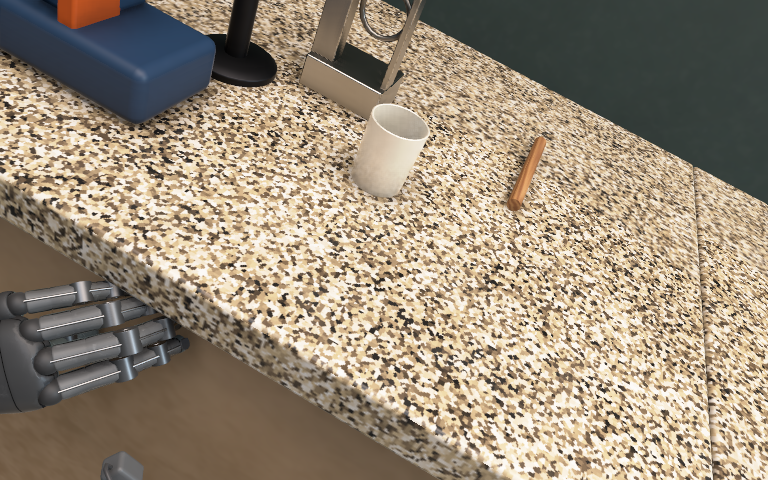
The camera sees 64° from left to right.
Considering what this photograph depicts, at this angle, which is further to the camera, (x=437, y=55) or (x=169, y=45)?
(x=437, y=55)

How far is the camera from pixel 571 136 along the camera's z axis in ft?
2.93

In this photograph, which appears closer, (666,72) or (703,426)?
(703,426)

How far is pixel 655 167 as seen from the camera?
0.92 metres

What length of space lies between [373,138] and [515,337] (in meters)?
0.23

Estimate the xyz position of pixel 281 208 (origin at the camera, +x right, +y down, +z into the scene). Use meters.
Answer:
(-0.093, -0.029, 0.555)

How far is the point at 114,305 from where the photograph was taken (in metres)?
0.47

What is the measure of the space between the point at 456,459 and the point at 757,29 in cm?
170.3

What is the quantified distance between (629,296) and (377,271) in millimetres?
288

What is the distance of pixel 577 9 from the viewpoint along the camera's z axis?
1.79 meters

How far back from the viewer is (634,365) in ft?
1.86

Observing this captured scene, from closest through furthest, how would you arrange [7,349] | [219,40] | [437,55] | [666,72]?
1. [7,349]
2. [219,40]
3. [437,55]
4. [666,72]

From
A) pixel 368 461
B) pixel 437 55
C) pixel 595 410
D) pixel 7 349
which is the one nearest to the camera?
pixel 7 349

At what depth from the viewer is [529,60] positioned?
191.7cm

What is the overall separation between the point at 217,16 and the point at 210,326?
47.3 cm

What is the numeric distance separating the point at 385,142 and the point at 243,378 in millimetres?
254

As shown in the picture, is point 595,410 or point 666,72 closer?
point 595,410

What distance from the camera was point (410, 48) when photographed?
91.9 centimetres

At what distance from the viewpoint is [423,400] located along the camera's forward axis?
45.5 cm

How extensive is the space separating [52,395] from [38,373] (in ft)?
0.07

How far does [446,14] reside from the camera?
193.8 centimetres

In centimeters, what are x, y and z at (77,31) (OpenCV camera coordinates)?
(-26.9, -18.3, 53.8)

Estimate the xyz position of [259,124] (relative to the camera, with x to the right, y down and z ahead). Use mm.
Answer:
(-130, -120, 639)
